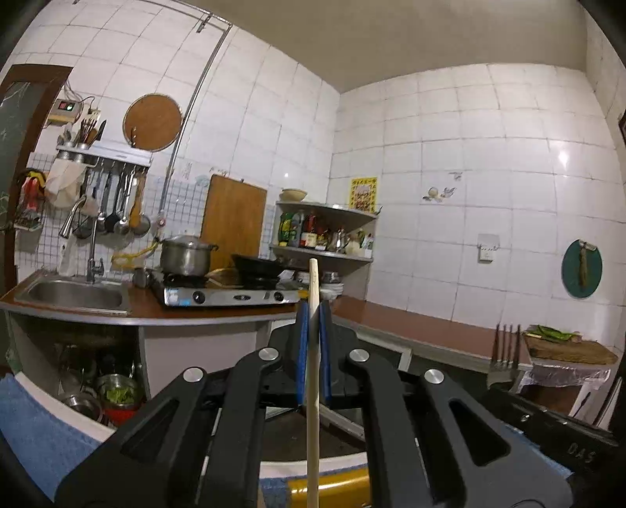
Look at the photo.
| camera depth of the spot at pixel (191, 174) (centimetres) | 125 |
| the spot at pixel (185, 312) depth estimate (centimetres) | 82 |
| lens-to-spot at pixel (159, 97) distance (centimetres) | 98 |
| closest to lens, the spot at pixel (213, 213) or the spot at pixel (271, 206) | spot at pixel (213, 213) |
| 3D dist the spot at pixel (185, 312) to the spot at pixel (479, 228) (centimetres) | 161 |
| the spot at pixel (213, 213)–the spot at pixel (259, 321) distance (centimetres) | 75 |
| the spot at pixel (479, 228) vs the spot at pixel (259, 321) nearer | spot at pixel (259, 321) |
